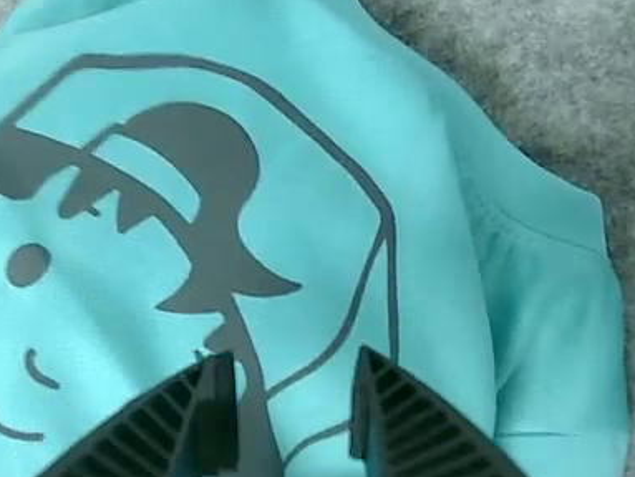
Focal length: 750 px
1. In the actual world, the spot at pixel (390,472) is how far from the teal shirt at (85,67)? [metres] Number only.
0.13
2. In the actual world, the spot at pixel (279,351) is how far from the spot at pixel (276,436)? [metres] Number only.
0.02
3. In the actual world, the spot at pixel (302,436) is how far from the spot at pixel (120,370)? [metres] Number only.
0.05
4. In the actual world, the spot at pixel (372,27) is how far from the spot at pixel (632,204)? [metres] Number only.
0.10
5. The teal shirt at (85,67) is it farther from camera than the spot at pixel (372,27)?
no
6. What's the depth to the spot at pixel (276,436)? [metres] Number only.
0.18
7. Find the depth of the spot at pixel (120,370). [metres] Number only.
0.16
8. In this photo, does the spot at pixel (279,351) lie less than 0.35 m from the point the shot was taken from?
yes
